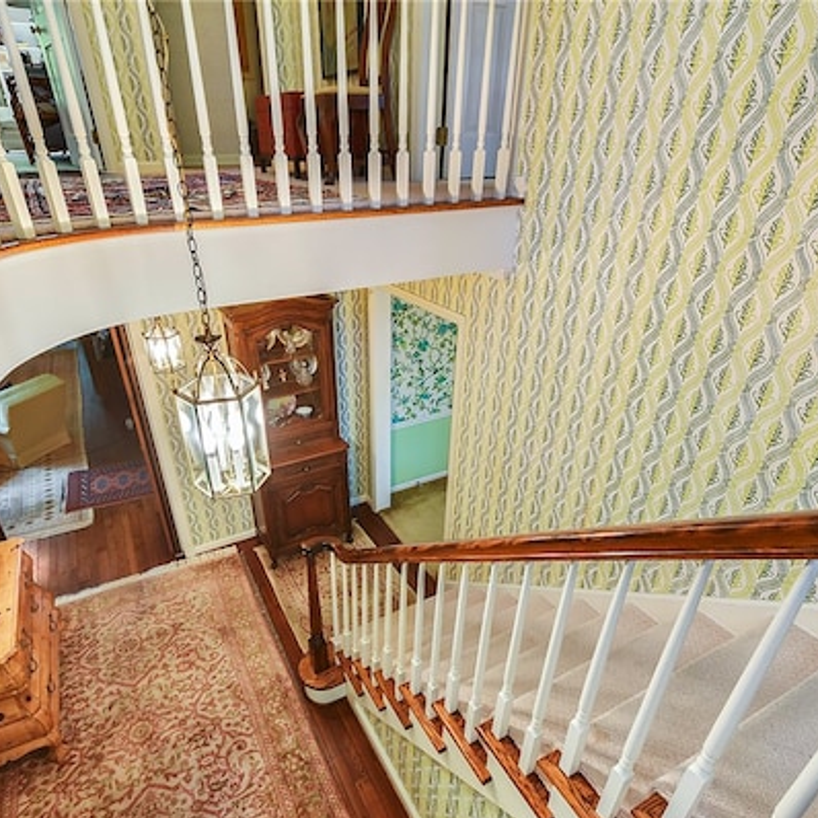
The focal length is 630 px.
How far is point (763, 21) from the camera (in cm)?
167.6
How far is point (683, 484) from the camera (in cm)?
216.0
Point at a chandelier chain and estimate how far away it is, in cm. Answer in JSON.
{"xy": [188, 214], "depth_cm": 177.9}
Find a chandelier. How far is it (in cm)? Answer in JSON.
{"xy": [210, 391], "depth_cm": 185.5}
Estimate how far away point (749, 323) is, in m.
1.879
